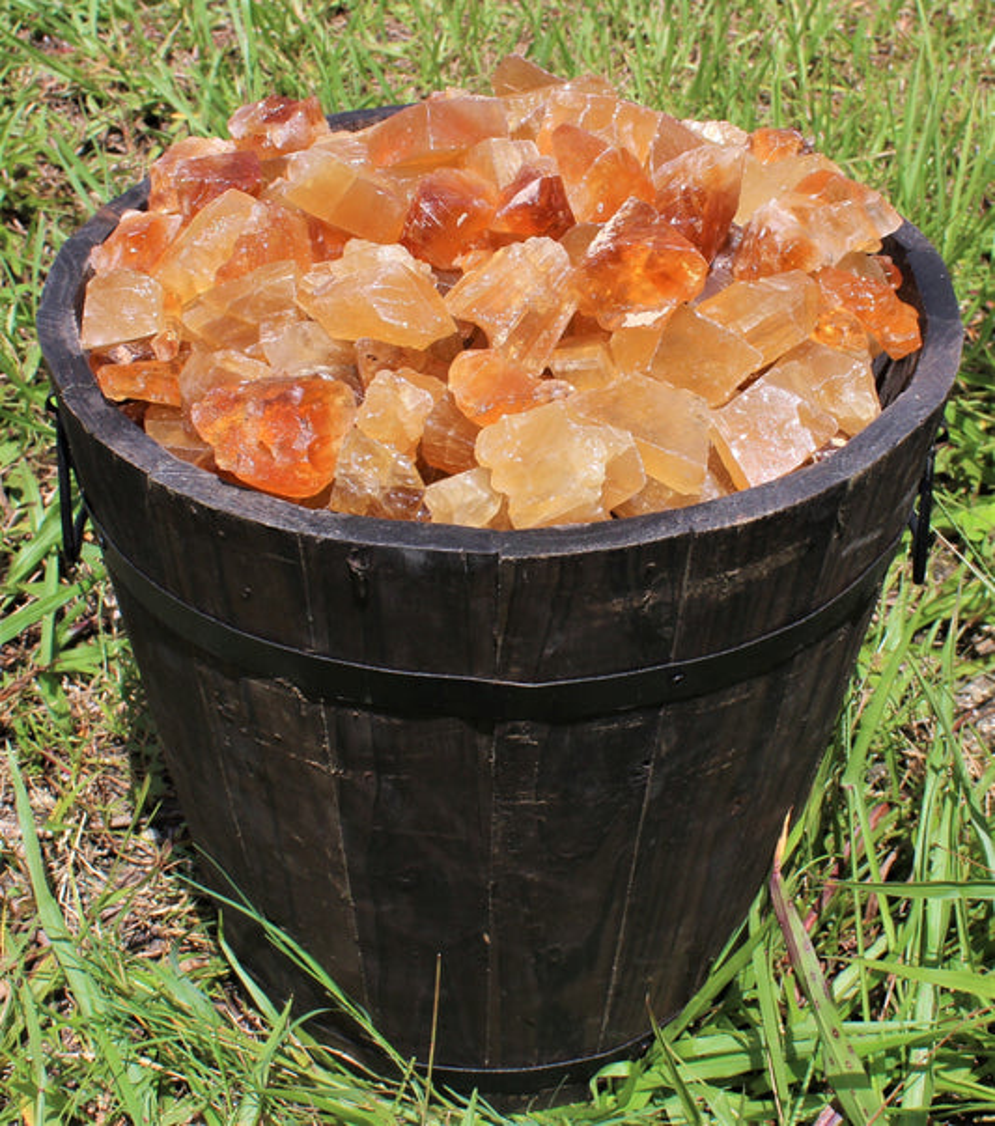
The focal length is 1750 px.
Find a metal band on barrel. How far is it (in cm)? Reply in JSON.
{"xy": [490, 691], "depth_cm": 65.1}
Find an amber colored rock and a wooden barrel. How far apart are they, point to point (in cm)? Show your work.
Amber colored rock: pixel (277, 432), depth ~ 65.6 cm
Wooden barrel: pixel (493, 710), depth ~ 65.7 cm
Difference in the image plane ~ 13.3 cm
Depth difference = 65.7 - 65.6 = 0.1 cm
Total distance = sqrt(difference in the image plane**2 + depth difference**2) = sqrt(13.3**2 + 0.1**2) = 13.3 cm
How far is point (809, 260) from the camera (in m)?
0.744
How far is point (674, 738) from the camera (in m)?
0.690
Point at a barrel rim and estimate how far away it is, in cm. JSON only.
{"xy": [486, 540], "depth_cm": 62.0}
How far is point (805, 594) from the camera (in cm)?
67.2
